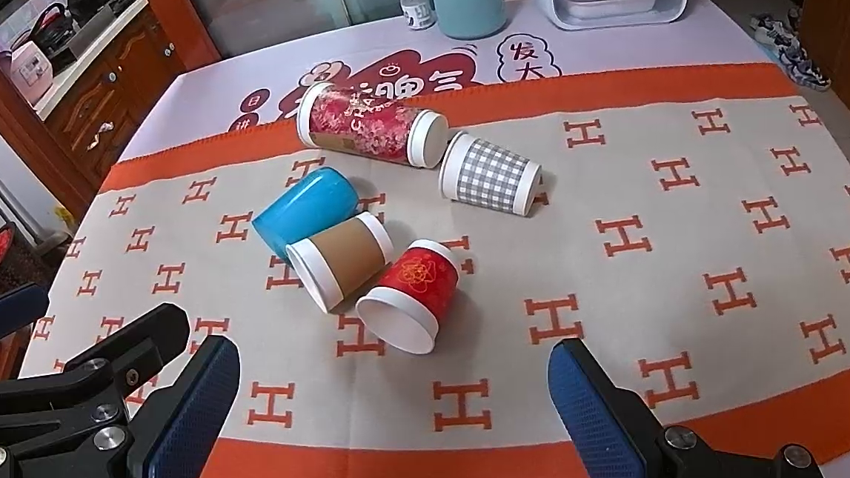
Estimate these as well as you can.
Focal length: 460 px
**The red paper cup at x=404, y=312 — how wide is it in reality? Measure in cm. A rough figure will do. Say it as you would aloud.**
Six centimetres

**how long the red paper cup at x=404, y=312 in real life
Measure in cm. A rough figure will do. Say it as you would aloud.**
Nine centimetres

